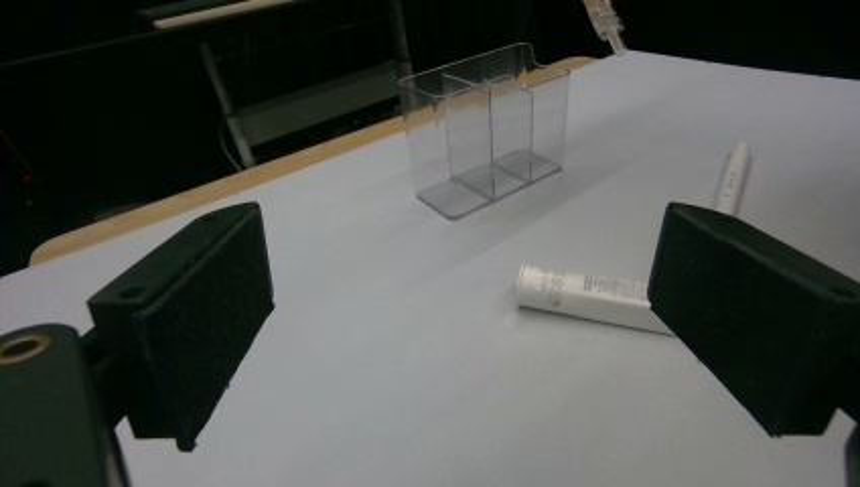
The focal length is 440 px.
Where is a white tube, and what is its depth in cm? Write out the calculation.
Pixel: (595, 299)
Edge pixels: (592, 319), (601, 276)
Span in the image = √((601 - 592)² + (319 - 276)²) = 44 px
Real span ≈ 2.5 cm
Depth = focal length × real span / span in the image = 440 × 2.5 / 44 = 25.0 cm
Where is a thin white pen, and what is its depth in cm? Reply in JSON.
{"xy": [739, 159], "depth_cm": 35.7}
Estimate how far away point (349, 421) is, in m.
0.219
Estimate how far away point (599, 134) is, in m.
0.451
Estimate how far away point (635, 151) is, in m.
0.414
